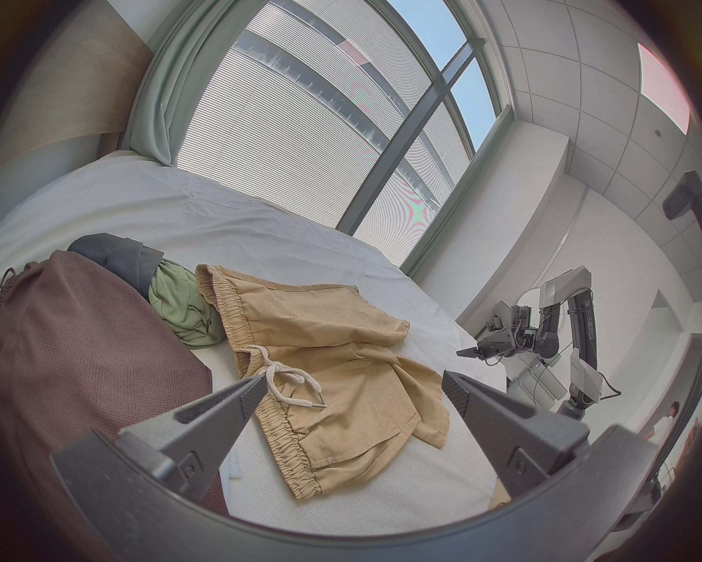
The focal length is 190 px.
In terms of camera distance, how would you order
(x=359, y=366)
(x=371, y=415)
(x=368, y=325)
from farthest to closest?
(x=368, y=325), (x=359, y=366), (x=371, y=415)

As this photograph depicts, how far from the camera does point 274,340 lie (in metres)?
0.23

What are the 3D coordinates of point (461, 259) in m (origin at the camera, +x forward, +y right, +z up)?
(1.920, 1.238, 0.252)

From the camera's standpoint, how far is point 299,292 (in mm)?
414

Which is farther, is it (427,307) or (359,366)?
(427,307)

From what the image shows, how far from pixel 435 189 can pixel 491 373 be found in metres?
1.84

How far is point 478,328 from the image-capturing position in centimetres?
222.4

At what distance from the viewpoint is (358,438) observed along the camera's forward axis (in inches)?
7.69

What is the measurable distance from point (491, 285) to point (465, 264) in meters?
0.46

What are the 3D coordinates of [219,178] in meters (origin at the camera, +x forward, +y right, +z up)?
(0.852, -0.743, 0.583)

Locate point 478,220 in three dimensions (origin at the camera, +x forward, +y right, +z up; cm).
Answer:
(180.4, 142.2, 67.8)

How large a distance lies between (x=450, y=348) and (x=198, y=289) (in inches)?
30.45

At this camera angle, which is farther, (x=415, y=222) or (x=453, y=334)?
(x=415, y=222)

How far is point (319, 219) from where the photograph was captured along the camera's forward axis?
1443mm

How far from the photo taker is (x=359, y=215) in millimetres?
1497

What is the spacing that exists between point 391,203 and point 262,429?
5.812 ft

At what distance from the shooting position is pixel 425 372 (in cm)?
40.2

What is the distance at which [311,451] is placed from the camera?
0.15 metres

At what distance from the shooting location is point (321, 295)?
0.45 meters

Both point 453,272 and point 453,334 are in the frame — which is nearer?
point 453,334

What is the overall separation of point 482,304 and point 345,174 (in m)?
2.31

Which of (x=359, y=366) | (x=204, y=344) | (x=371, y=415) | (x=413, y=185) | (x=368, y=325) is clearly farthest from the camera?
(x=413, y=185)

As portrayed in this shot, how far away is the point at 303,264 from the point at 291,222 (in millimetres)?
443
